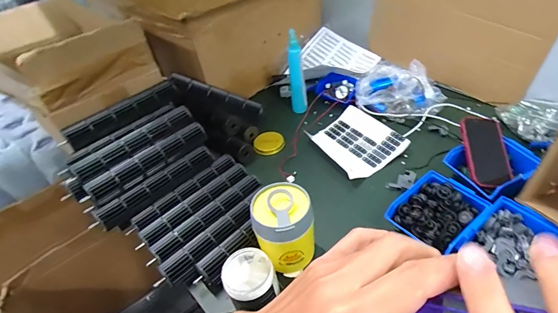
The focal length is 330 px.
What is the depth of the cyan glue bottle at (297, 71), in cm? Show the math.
Opposite edges: (292, 29), (300, 114)
True span ≈ 21.0 cm
Span in pixels = sqrt((300 - 292)^2 + (114 - 29)^2) = 85 px
Depth = focal length * true span / span in pixels = 330 * 21.0 / 85 = 81.5 cm
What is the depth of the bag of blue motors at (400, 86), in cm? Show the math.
Opposite edges: (355, 100), (446, 97)
True span ≈ 22.0 cm
Span in pixels = sqrt((446 - 355)^2 + (100 - 97)^2) = 91 px
Depth = focal length * true span / span in pixels = 330 * 22.0 / 91 = 79.8 cm
